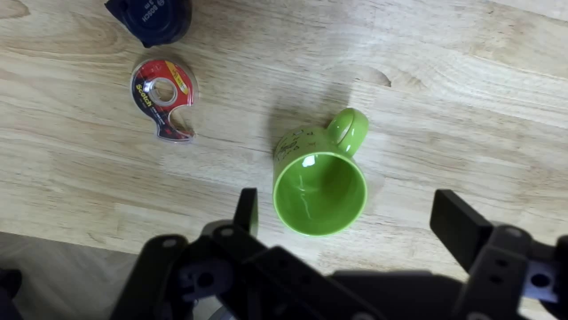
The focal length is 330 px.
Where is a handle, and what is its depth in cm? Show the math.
Position in the image: (348, 128)
Edge pixels: (337, 145), (360, 112)
Size in pixels = √((360 - 337)² + (145 - 112)²) = 40 px
Physical size ≈ 3.9 cm
Distance from the camera = focal length · physical size / size in pixels = 330 · 3.9 / 40 = 32.2 cm
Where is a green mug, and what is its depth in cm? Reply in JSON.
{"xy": [320, 185], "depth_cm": 38.3}
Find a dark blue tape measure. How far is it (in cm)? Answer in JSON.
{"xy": [156, 19], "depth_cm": 29.3}
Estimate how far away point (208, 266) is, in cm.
11.2
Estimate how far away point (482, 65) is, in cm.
34.6
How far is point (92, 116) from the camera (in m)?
0.357
